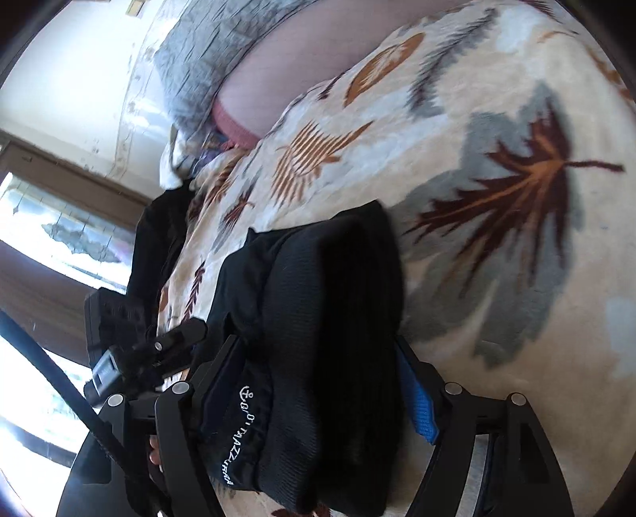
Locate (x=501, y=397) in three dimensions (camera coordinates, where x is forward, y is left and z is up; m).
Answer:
(0.065, -0.072, -0.048)

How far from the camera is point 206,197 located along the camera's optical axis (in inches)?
24.94

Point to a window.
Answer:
(47, 223)

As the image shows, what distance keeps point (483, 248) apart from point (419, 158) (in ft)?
0.26

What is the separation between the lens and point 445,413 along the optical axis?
63 mm

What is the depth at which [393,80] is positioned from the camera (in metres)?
0.19

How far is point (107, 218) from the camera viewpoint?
95.0cm

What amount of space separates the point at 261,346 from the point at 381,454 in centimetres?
7.9

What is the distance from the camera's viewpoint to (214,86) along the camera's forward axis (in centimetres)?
43.4

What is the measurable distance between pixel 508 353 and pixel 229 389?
117 millimetres

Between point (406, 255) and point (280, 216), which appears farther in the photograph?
point (280, 216)

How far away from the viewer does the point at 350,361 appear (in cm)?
9.7

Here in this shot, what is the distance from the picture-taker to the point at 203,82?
40.8 centimetres

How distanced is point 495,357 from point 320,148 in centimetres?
24.7

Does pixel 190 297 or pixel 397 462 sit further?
pixel 190 297

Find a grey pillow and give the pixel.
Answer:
(206, 51)

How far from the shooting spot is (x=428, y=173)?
5.09 inches

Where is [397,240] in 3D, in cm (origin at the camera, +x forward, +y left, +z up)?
(13.4, -4.8, 1.9)

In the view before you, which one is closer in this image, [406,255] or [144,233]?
[406,255]
